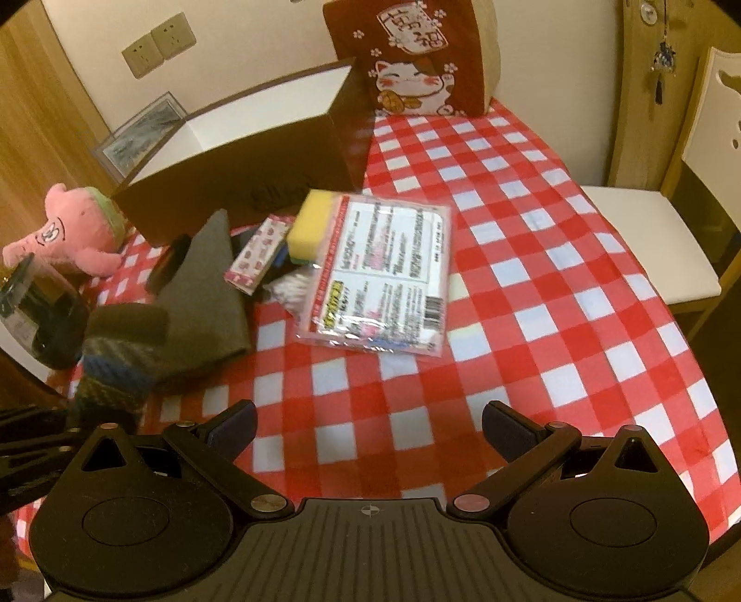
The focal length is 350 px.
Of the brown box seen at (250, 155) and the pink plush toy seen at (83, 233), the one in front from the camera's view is the brown box.
